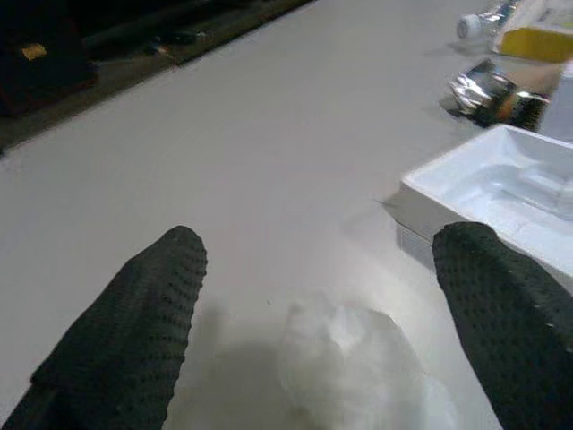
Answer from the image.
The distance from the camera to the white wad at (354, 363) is 16.3 cm.
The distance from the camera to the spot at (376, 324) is 17.8 cm.
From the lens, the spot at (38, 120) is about 81.3 cm away.
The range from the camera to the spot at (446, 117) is 32.6 cm.
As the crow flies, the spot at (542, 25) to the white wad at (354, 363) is 41.1 cm.
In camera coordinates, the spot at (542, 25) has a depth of 37.7 cm.
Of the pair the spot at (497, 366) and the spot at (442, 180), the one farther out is the spot at (442, 180).
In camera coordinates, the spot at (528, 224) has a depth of 21.1 cm.
